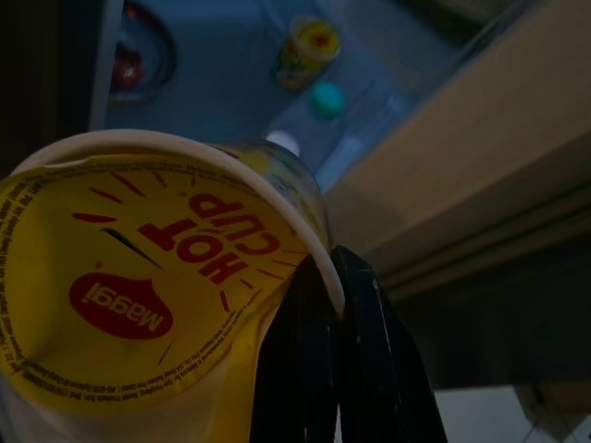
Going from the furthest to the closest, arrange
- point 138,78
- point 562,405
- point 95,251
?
point 562,405 → point 138,78 → point 95,251

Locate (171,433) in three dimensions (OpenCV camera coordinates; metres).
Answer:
(-0.035, 0.059, 0.114)

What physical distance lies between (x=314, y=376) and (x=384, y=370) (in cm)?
1.2

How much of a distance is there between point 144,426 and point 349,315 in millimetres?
77

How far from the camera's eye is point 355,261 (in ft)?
0.279

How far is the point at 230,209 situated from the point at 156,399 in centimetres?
6.2

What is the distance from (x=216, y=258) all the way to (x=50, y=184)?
2.04 inches

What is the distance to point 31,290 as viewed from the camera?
3.90 inches

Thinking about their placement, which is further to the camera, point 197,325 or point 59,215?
point 197,325

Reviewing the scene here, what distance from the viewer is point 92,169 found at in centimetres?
8.2

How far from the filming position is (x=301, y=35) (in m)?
0.576

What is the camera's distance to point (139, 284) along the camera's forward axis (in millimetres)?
120

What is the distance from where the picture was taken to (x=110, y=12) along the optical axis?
0.261 metres

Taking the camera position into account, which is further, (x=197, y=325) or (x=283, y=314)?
(x=197, y=325)

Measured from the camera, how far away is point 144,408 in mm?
118

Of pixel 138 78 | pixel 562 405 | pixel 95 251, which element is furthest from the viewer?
pixel 562 405

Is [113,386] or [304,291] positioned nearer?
[304,291]

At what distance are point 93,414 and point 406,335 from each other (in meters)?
0.089

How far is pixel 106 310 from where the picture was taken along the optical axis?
0.117 m

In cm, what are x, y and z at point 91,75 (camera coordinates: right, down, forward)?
(-15.0, -10.7, 30.1)

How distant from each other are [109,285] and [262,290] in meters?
0.046

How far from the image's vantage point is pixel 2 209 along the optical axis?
3.33 inches

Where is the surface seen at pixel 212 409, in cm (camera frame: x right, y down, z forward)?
(-2.4, 5.4, 11.8)
